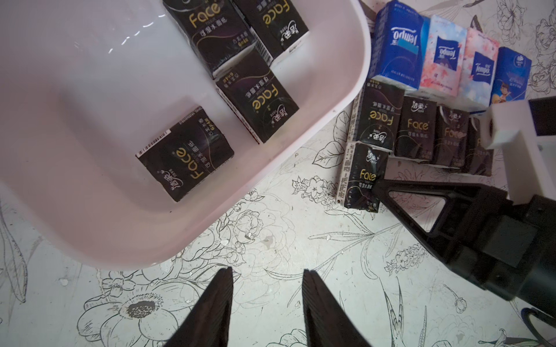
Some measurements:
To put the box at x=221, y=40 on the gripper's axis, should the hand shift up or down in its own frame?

up

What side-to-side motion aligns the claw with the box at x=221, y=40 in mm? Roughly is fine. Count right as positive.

-39

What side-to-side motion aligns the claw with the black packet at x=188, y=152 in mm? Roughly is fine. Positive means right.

-65

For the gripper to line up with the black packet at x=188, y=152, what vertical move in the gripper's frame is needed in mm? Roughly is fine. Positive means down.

-29

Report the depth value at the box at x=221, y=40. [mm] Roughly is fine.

160

